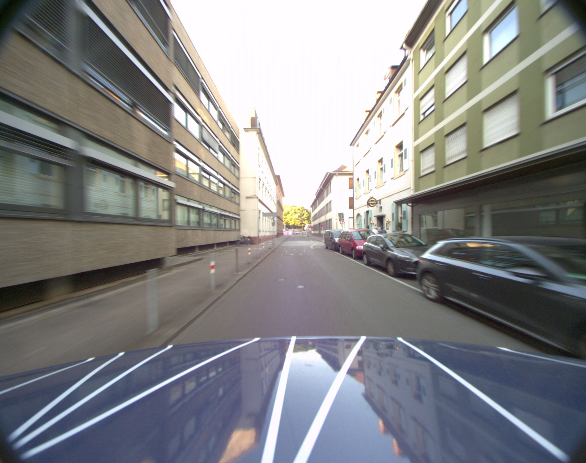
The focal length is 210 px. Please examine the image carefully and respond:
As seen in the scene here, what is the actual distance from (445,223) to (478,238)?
4549 mm

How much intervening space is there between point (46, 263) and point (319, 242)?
28.0 metres

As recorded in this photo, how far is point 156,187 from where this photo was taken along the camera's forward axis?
6.67 m

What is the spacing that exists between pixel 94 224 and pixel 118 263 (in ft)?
3.82

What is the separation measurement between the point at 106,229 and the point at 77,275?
1188 millimetres

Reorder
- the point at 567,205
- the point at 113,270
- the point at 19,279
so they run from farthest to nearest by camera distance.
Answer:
the point at 567,205, the point at 113,270, the point at 19,279

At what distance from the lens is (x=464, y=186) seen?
7.01 m

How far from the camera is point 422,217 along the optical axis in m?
11.5

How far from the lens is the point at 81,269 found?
172 inches

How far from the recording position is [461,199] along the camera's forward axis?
8489 millimetres

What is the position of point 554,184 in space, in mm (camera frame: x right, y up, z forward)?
(6874, 1300, 5430)

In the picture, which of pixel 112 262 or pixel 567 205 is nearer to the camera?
pixel 112 262

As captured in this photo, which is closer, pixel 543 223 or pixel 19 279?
pixel 19 279

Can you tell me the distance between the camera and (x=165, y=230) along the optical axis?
7140 mm

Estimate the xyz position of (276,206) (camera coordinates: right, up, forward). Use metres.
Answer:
(-4.49, 7.05, 52.37)

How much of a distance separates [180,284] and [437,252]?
7.10 metres

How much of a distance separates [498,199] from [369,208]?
12.1 meters

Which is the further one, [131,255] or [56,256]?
[131,255]

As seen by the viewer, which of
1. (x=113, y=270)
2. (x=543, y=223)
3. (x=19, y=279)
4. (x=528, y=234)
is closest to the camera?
(x=19, y=279)

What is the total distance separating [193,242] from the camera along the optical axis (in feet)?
43.8

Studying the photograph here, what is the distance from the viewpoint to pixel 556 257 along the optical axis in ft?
9.20

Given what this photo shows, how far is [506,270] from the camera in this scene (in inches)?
165

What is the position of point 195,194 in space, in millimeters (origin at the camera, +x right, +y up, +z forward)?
(-6563, 2641, 13721)
